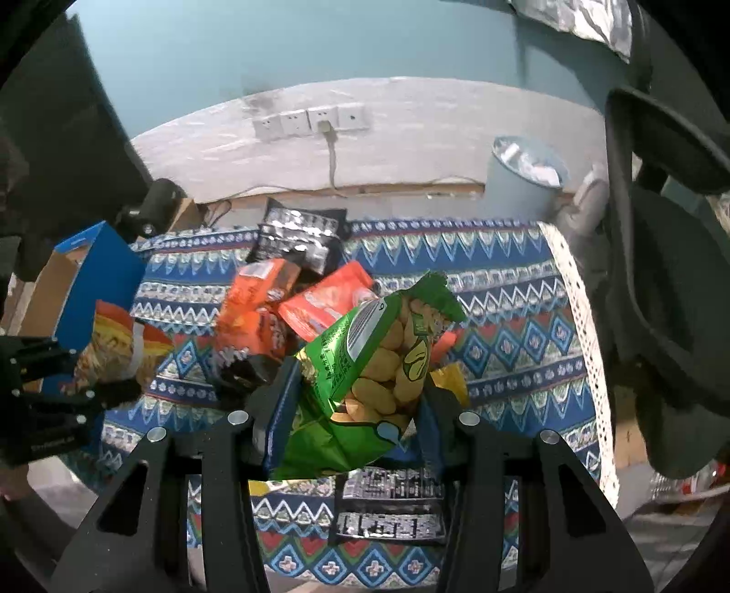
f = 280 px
how far is point (372, 433) from point (362, 380) in real life
In centimeters, please.
1.9 centimeters

Along the viewing direction, how far away is point (382, 379)?
1. 9.0 centimeters
2. 15.3 centimeters
1

Distance of point (370, 200) from the lens?
1. 146.9 centimeters
2. 57.3 centimeters
3. 91.8 centimeters
4. 35.8 centimeters
3

What is the depth value of point (362, 380)?
1. 28.2 centimeters
2. 15.9 centimeters
3. 8.9 centimeters
4. 50.2 centimeters
3

Tell me which of point (238, 476) and point (401, 495) is more distant from the lens.
1. point (238, 476)
2. point (401, 495)
2

depth of point (372, 433)
1. 2.6 centimeters
2. 8.7 centimeters
3. 15.9 centimeters
4. 4.7 centimeters
2

